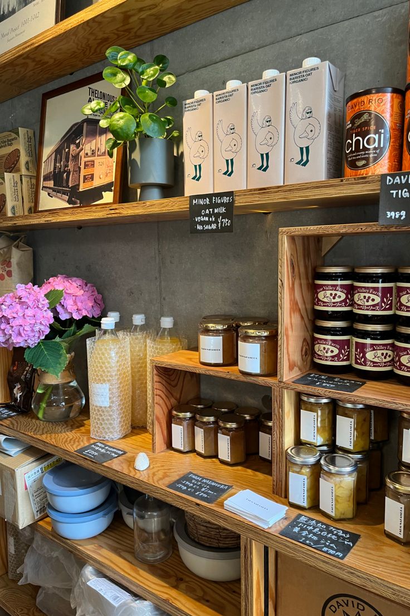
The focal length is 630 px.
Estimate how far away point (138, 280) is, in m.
1.71
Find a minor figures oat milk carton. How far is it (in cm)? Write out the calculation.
Position in the image: (314, 122)
Opposite edges: (309, 181), (318, 58)
Apparent size = sqrt((318 - 309)**2 + (181 - 58)**2) = 123 px
Actual size ~ 23.3 cm
Depth = focal length * actual size / apparent size = 630 * 23.3 / 123 = 119.3 cm
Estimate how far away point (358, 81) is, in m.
1.26
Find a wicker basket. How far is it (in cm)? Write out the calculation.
Position in the image: (210, 533)
Opposite edges: (186, 523), (239, 544)
Apparent size = sqrt((239 - 186)**2 + (544 - 523)**2) = 57 px
Actual size ~ 12.6 cm
Depth = focal length * actual size / apparent size = 630 * 12.6 / 57 = 139.3 cm
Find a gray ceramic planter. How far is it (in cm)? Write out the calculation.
Position in the image: (150, 166)
Opposite edges: (150, 138), (150, 200)
Apparent size = 200 - 138 = 62 px
Actual size ~ 14.2 cm
Depth = focal length * actual size / apparent size = 630 * 14.2 / 62 = 144.3 cm
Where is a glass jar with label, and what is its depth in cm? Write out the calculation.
Position in the image: (338, 486)
Opposite edges: (337, 453), (338, 519)
Apparent size = sqrt((338 - 337)**2 + (519 - 453)**2) = 66 px
Actual size ~ 11.9 cm
Depth = focal length * actual size / apparent size = 630 * 11.9 / 66 = 113.6 cm
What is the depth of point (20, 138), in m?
1.90
